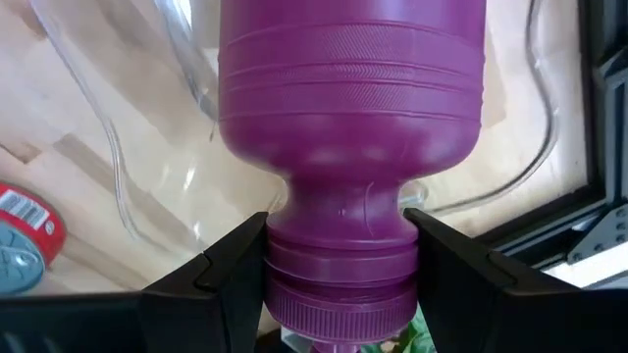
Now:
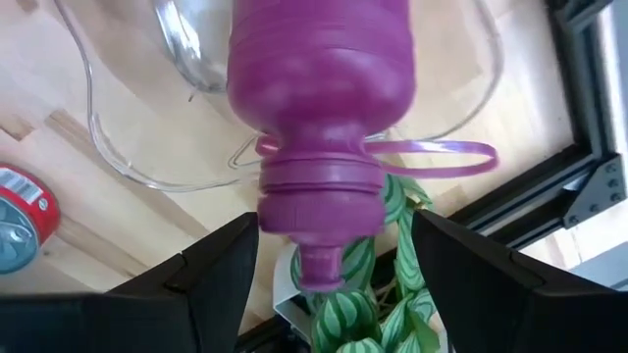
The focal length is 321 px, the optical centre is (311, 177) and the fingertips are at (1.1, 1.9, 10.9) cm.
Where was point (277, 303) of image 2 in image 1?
[285, 335]
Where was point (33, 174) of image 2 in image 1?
[39, 195]
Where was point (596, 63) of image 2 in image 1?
[625, 118]
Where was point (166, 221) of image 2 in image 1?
[176, 242]
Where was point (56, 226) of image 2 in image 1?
[62, 246]
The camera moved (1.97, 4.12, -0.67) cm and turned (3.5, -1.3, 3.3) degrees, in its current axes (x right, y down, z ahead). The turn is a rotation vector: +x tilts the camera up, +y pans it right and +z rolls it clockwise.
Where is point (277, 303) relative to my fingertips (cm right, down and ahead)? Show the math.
In image 1: (285, 335)
Lens distortion: small
With the camera's turn undone = (285, 335) rotated by (-3.5, 1.3, -3.3) degrees = (302, 361)
Shift in y = 361 − 303 = 58 px
Pixels from centre = 361 − 177 = 184 px
Depth = (focal length × move down − pixels from centre × move ahead) / shift = (321 × 4.12 − 184 × (-0.67)) / 58 = (1322.52 − (-123.28)) / 58 = 1445.8 / 58 = 24.9 cm
Right of the camera = (x − centre x) × depth / focal length = (277 − 311) × 24.9 / 321 = -2.6 cm
Down from the camera = (y − centre y) × depth / focal length = (303 − 177) × 24.9 / 321 = 9.8 cm
From the fingertips = (right, down, depth) − fingertips = (-2.6, 9.8, 24.9) − (1.1, 1.9, 10.9) = (-3.7, 7.9, 14.0) cm
If I closed now, would that point be between the fingertips? no
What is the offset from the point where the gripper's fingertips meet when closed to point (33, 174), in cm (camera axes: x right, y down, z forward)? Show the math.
In image 1: (39, 195)
Lens distortion: small
With the camera's turn undone = (39, 195) rotated by (-3.5, 1.3, -3.3) degrees = (52, 230)
Shift in y = 230 − 174 = 56 px
Pixels from centre = 230 − 177 = 53 px
Depth = (focal length × move down − pixels from centre × move ahead) / shift = (321 × 4.12 − 53 × (-0.67)) / 56 = (1322.52 − (-35.51)) / 56 = 1358.03 / 56 = 24.3 cm
Right of the camera ≈ -21.3 cm
Down from the camera ≈ -0.2 cm
From the fingertips = (right, down, depth) − fingertips = (-21.3, -0.2, 24.3) − (1.1, 1.9, 10.9) = (-22.4, -2.1, 13.4) cm
If I closed now, would that point be between the fingertips? no
